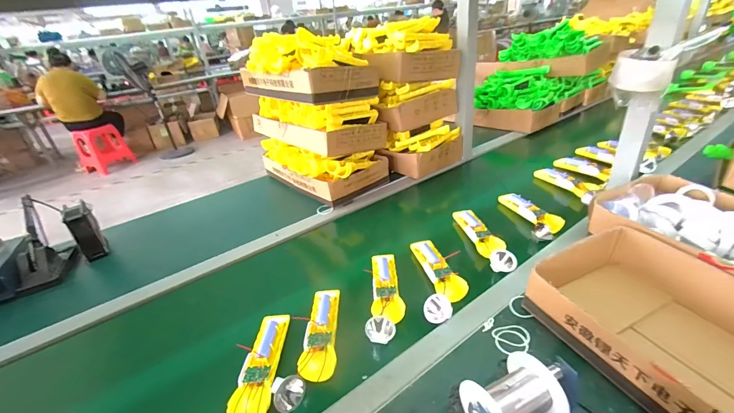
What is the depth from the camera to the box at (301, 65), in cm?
88.8
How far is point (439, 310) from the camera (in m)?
0.520
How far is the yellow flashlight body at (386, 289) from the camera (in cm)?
58.2
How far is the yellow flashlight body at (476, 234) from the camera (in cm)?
69.4
